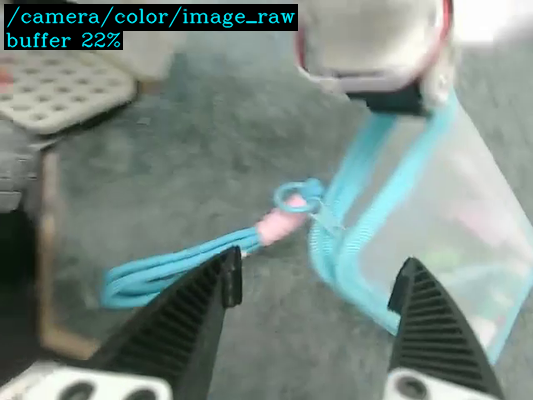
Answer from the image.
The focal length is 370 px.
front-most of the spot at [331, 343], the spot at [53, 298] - the spot at [53, 298]
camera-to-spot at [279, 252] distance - 246 millimeters
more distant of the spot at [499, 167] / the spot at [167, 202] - the spot at [499, 167]
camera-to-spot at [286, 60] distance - 259 millimeters
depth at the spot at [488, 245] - 288 millimeters
